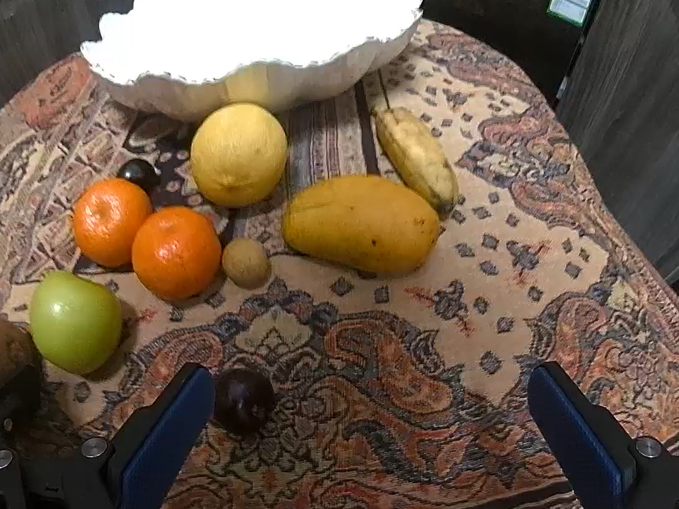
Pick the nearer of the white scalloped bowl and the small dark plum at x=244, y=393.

The nearer one is the small dark plum.

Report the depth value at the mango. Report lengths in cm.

I'd say 17.1 centimeters.

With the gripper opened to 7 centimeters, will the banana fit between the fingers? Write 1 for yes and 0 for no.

1

